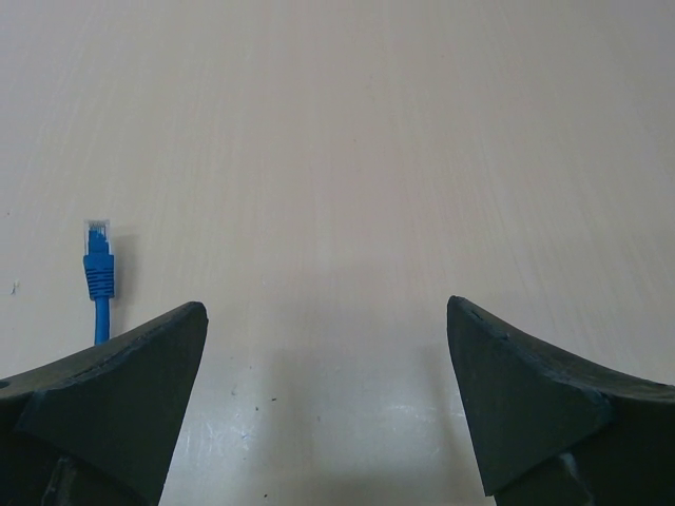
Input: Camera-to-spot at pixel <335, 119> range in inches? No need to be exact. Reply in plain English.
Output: Depth: 10 inches.
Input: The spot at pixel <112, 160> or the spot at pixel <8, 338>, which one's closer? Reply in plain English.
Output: Closer: the spot at pixel <8, 338>
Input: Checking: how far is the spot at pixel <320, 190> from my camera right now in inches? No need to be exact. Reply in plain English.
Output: It's roughly 9 inches from the lens.
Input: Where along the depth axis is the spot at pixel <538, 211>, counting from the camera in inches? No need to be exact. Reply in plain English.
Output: About 9 inches.
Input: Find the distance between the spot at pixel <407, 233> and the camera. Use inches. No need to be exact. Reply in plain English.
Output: I'd say 9 inches.
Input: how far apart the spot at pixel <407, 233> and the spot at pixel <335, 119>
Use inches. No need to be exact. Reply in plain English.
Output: Roughly 4 inches.
